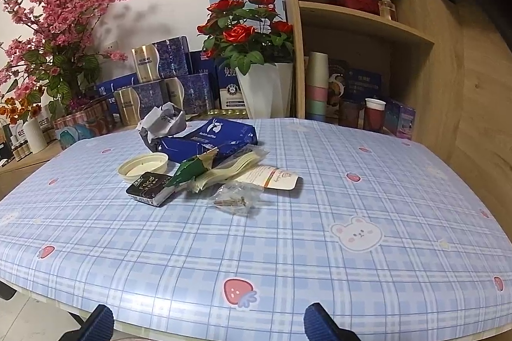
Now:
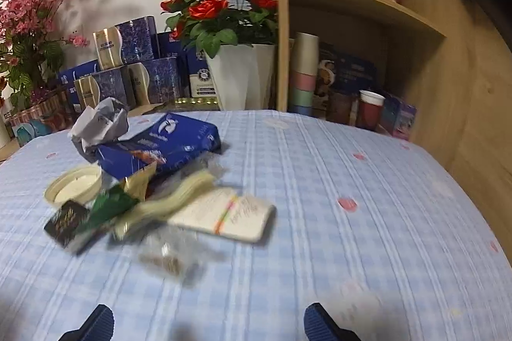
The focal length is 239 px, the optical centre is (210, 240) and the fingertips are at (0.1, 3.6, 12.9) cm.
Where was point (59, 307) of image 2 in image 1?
[149, 237]
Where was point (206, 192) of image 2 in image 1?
[253, 167]
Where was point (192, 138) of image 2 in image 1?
[236, 135]
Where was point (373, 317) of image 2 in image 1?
[377, 238]
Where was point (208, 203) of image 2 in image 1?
[256, 172]
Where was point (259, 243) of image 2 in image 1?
[294, 196]
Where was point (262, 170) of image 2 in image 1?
[290, 158]
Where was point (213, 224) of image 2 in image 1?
[262, 183]
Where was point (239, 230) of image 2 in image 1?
[281, 185]
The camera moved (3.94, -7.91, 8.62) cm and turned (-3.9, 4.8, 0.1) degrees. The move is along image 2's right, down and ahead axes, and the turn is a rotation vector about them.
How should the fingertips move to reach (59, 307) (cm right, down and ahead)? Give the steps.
Same point in image 1: (149, 237)
Lens distortion: too large to triangulate
Estimated depth ≈ 16.9 cm
Right of the camera ≈ -13.0 cm
Down from the camera ≈ 5.8 cm
Offset = (right, down, depth) − fingertips = (-13.0, 5.8, 16.9) − (0.1, 3.6, 12.9) = (-13.1, 2.2, 4.0) cm
Is that point where the fingertips would close? no
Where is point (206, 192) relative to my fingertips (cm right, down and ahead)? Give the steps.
Same point in image 1: (253, 167)
Lens distortion: too large to triangulate
Estimated depth ≈ 23.9 cm
Right of the camera = (x − centre x) × depth ÷ focal length = (206 − 210) × 23.9 ÷ 239 = -0.4 cm
Down from the camera = (y − centre y) × depth ÷ focal length = (192 − 240) × 23.9 ÷ 239 = -4.8 cm
Offset = (right, down, depth) − fingertips = (-0.4, -4.8, 23.9) − (0.1, 3.6, 12.9) = (-0.5, -8.4, 11.0) cm
Is that point where the fingertips would close? no
